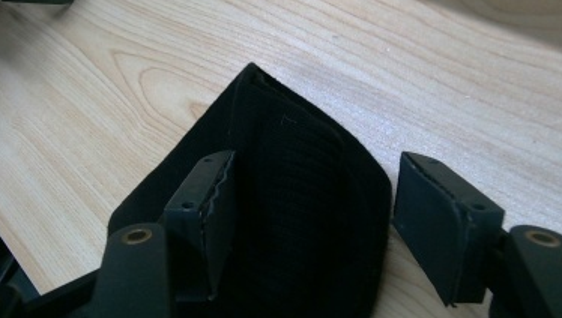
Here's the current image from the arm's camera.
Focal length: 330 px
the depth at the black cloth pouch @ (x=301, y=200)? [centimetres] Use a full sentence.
Measured from the camera, the black cloth pouch @ (x=301, y=200) is 8.5 cm away.

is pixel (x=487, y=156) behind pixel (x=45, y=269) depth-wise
No.

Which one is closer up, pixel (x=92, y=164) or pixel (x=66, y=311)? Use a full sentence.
Between pixel (x=66, y=311) and pixel (x=92, y=164), the nearer to the camera turns out to be pixel (x=66, y=311).

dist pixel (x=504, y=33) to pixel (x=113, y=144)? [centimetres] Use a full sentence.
The actual distance between pixel (x=504, y=33) and pixel (x=113, y=144) is close to 18.9 cm.

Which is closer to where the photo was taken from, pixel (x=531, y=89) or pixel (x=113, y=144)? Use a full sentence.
Between pixel (x=531, y=89) and pixel (x=113, y=144), the lens is nearest to pixel (x=531, y=89).

